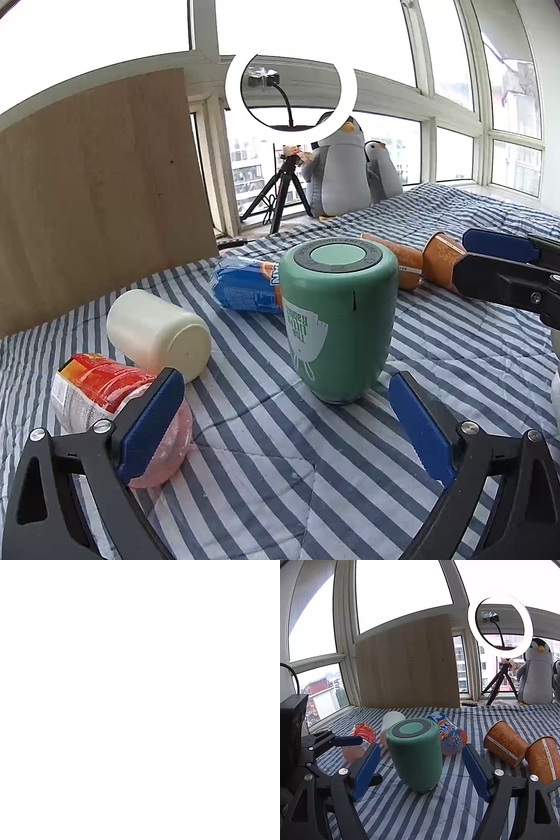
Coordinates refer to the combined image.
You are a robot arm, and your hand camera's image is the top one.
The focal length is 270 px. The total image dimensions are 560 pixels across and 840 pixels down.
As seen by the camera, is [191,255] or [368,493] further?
[191,255]

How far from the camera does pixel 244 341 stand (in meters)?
0.277

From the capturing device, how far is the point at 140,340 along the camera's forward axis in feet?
0.670

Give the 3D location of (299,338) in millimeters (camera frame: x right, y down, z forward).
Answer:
(12, 36, 162)

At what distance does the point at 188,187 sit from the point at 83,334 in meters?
0.320

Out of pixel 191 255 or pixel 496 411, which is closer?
pixel 496 411

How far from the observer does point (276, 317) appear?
30.9 centimetres

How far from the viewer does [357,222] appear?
572 millimetres

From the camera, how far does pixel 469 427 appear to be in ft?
0.192

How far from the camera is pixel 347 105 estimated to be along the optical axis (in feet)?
1.384

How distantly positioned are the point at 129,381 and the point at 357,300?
5.60 inches

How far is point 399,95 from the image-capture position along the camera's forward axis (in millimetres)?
686

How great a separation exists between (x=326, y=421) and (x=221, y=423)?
0.084 metres

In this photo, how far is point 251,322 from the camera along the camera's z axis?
0.305 metres

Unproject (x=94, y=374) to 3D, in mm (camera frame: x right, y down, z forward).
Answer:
(-127, 63, 139)

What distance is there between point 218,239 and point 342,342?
512 millimetres

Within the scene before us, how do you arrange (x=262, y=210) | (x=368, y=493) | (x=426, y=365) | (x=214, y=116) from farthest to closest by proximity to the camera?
(x=262, y=210)
(x=214, y=116)
(x=426, y=365)
(x=368, y=493)
